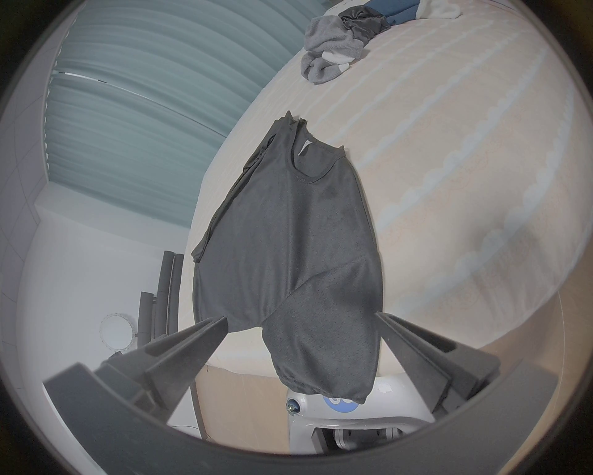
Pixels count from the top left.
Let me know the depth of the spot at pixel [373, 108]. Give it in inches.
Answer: 6.8
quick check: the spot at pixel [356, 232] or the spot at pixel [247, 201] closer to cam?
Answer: spot at pixel [356, 232]
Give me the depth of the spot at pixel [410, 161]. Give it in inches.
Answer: 5.1
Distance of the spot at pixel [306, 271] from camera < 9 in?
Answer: yes
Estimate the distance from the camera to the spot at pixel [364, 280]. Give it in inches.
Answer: 5.2
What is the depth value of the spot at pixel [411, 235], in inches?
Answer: 4.7
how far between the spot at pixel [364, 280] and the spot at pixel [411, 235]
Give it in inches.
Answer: 2.3
